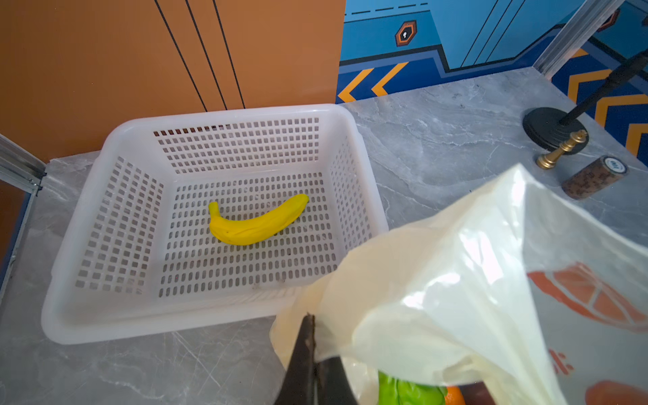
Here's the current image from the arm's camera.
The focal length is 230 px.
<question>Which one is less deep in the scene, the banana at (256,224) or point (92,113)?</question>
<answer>the banana at (256,224)</answer>
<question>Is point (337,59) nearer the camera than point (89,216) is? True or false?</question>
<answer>false</answer>
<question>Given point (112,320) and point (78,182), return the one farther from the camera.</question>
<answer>point (78,182)</answer>
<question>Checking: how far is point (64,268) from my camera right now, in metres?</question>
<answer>0.232 m</answer>
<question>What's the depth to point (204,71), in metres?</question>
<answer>0.394 m</answer>
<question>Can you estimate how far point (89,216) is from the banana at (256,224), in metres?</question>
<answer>0.188 m</answer>
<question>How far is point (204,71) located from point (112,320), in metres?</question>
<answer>0.363 m</answer>
